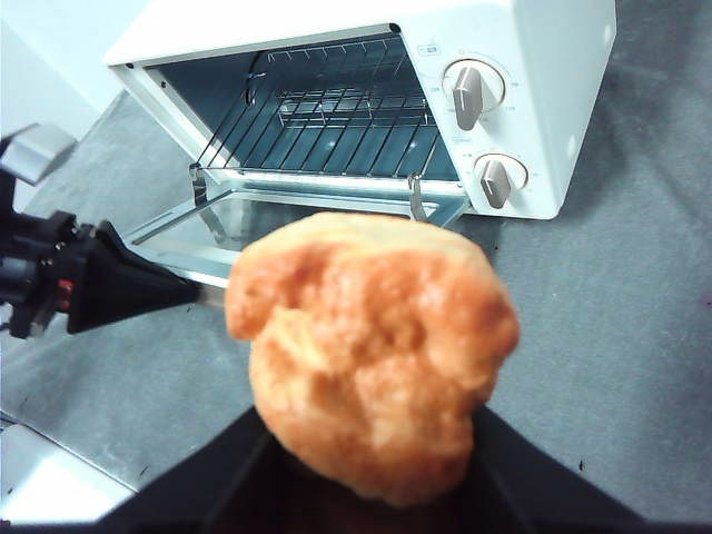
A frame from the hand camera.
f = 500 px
[request] Give me the depth of the golden-brown bread at (373, 345).
[reply] About 7.5 centimeters
[request] Along the viewing direction, how far away is the spot at (219, 78)?
[reply] About 50.1 centimeters
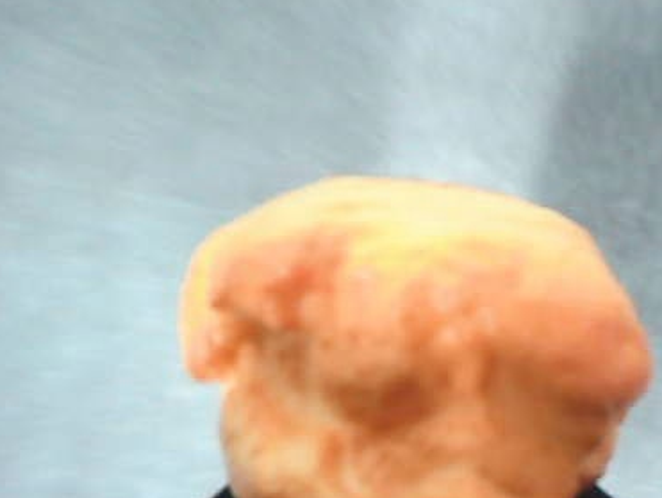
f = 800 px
[request] Give me the depth of the bread at (416, 407).
[reply] About 7.4 centimeters
[request] Along the viewing direction, how far away is the spot at (197, 83)?
[reply] About 23.6 centimeters
